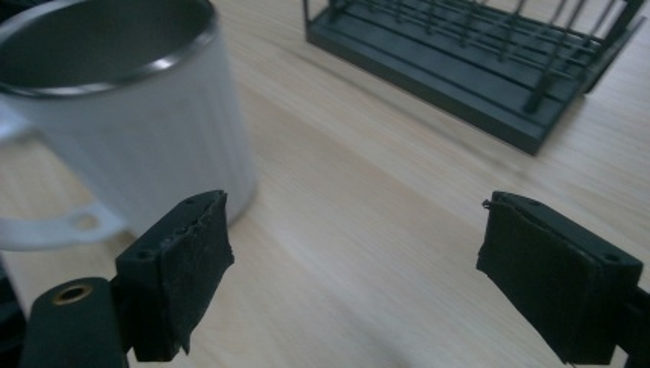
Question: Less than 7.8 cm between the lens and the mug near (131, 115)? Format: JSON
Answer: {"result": false}

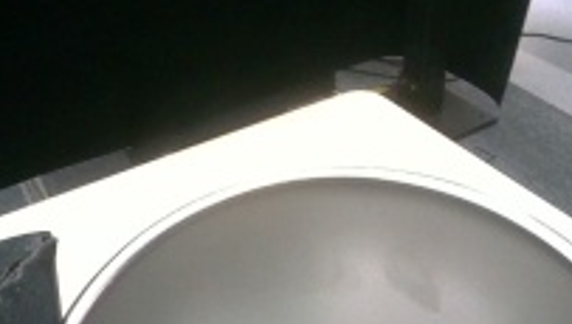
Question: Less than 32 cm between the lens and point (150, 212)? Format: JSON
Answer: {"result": false}

